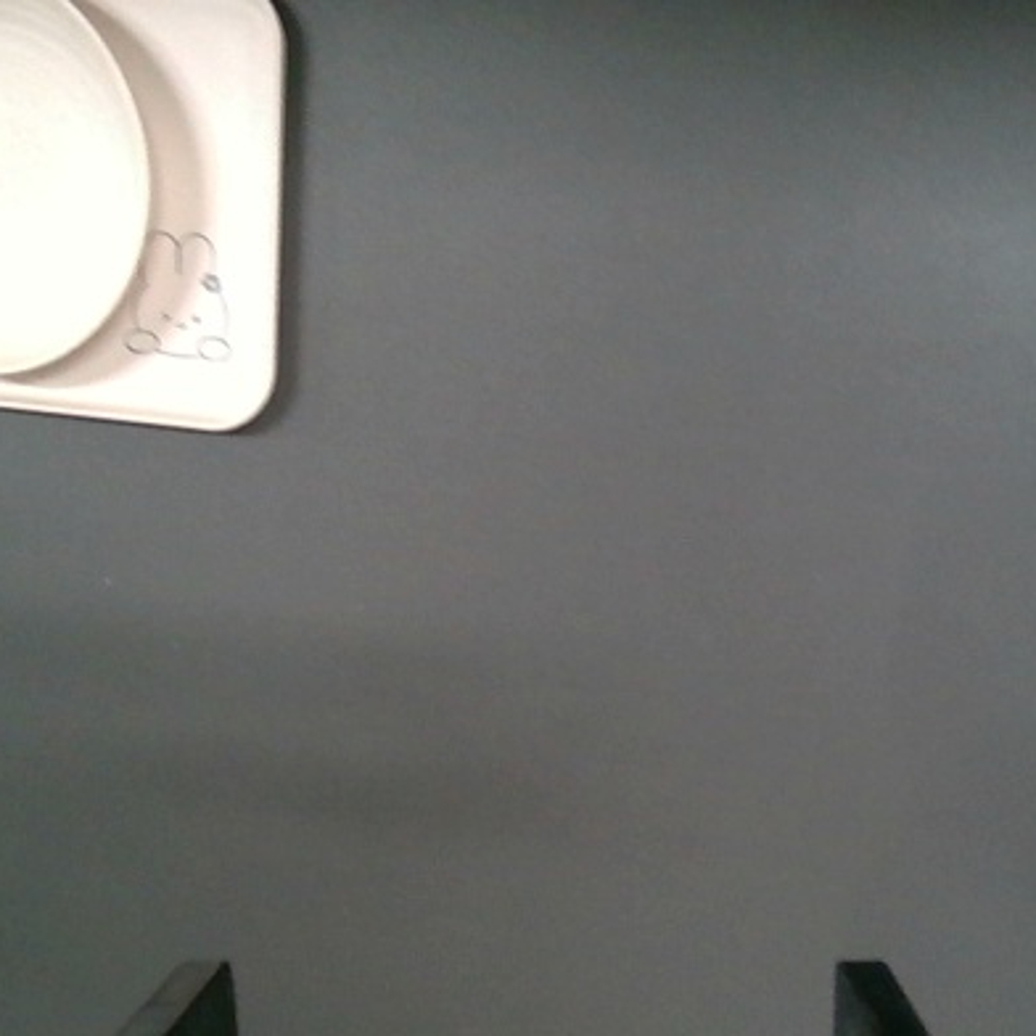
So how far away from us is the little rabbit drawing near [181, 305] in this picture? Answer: The depth is 0.534 meters.
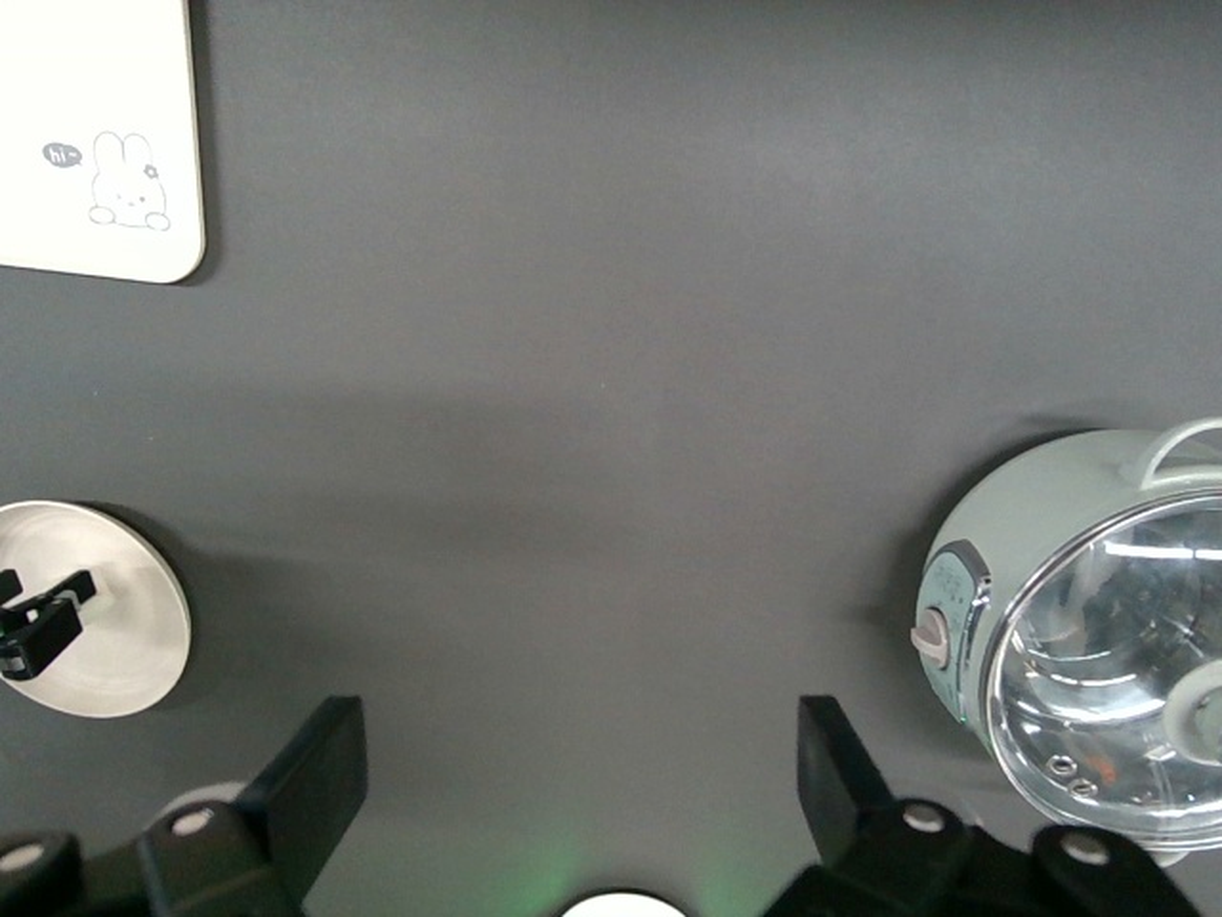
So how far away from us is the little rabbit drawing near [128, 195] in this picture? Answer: The depth is 0.517 meters.
